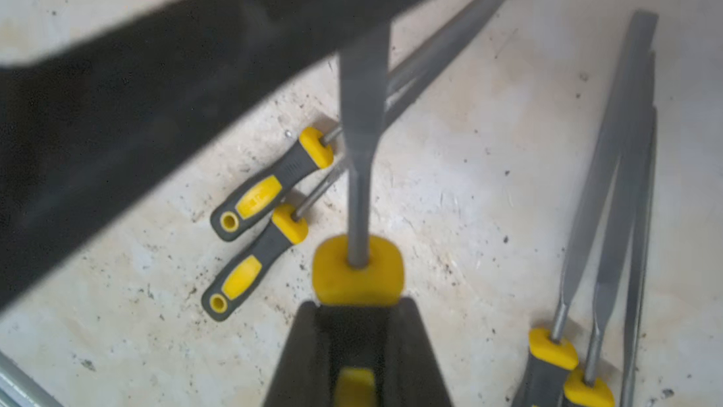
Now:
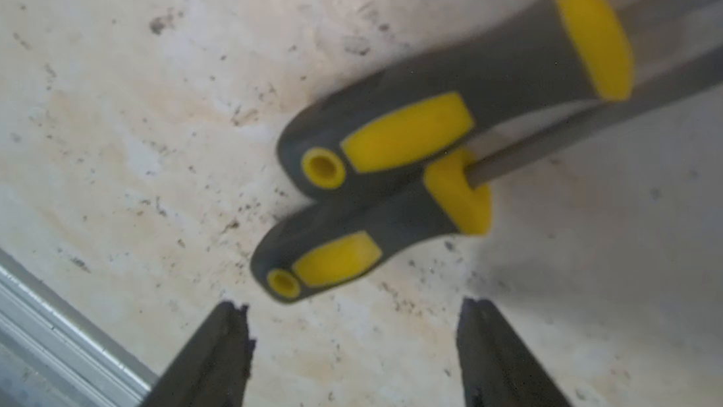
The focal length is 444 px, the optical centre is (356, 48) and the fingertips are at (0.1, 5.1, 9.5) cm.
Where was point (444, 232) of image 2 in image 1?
[287, 247]
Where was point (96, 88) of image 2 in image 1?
[120, 217]
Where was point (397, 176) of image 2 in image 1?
[260, 218]
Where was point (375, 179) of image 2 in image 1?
[251, 221]
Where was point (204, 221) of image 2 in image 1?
[176, 293]
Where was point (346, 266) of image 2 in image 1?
[246, 280]
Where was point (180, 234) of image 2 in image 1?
[161, 310]
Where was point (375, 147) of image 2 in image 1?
[249, 205]
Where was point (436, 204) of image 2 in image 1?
[279, 229]
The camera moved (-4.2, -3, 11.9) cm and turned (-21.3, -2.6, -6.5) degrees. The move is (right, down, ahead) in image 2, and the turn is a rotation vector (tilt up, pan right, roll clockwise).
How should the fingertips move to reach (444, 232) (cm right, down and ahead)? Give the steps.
Same point in image 1: (287, 247)
Lens distortion: small
Corrected for the turn = (287, 247) rotated by (21.3, 2.6, 6.5) degrees = (301, 63)
Parallax in y = 63 - 232 = -169 px
Pixels from centre = 63 - 48 = 15 px
Depth = (focal length * move down - pixels from centre * move ahead) / parallax = (444 * (-3) - 15 * 11.9) / (-169) = (-1332 - 178.5) / (-169) = -1510.5 / (-169) = 8.9 cm
Right of the camera ≈ 1.8 cm
Down from the camera ≈ 3.4 cm
Offset = (right, down, depth) - fingertips = (1.8, 3.4, 8.9) - (0.1, 5.1, 9.5) = (1.7, -1.7, -0.6) cm
If I closed now, would that point be between the fingertips? maybe
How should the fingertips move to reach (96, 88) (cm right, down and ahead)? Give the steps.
Same point in image 1: (120, 217)
Lens distortion: small, but non-square pixels can throw off triangulation
Depth ≈ 11.5 cm
Right of the camera = (x - centre x) * depth / focal length = (96 - 356) * 11.5 / 444 = -6.7 cm
Down from the camera = (y - centre y) * depth / focal length = (88 - 48) * 11.5 / 444 = 1.0 cm
Offset = (right, down, depth) - fingertips = (-6.7, 1.0, 11.5) - (0.1, 5.1, 9.5) = (-6.8, -4.1, 2.0) cm
If I closed now, would that point be between the fingertips? no
